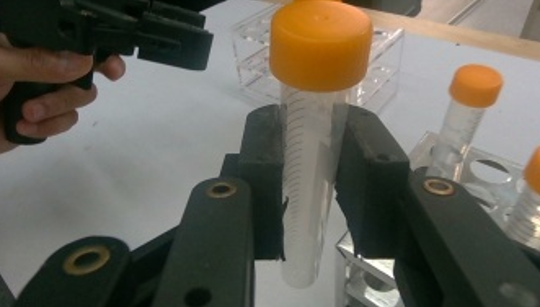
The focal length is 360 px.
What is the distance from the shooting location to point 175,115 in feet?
1.246

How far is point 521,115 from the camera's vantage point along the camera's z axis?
0.325 metres

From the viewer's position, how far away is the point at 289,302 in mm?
221

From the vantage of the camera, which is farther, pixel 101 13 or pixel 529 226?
pixel 101 13

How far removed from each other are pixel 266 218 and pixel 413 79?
1.177 feet

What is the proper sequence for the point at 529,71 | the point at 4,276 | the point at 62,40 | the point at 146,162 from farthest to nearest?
the point at 529,71 → the point at 146,162 → the point at 4,276 → the point at 62,40

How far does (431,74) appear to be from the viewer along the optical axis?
0.390 metres

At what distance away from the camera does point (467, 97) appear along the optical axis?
15.8 centimetres

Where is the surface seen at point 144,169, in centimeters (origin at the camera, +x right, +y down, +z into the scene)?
(-11.3, 1.4, 32.3)

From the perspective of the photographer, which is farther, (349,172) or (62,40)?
(62,40)

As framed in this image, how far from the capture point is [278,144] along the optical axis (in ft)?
0.271

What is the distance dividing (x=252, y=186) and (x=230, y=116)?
0.972ft

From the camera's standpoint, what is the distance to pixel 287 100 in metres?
0.072

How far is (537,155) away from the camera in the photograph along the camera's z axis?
0.117 m

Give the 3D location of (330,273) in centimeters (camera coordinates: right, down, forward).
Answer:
(3.9, 7.8, 23.2)

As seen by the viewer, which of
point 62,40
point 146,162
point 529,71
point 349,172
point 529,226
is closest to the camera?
point 349,172

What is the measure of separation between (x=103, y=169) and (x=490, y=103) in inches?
12.11

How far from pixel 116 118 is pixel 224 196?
35.4 centimetres

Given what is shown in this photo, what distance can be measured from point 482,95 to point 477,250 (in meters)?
0.124

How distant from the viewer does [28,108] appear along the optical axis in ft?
0.718

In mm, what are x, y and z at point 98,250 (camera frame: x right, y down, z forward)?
(-29, 16, 62)

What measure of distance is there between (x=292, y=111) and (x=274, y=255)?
0.035 meters

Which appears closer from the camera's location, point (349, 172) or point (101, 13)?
point (349, 172)
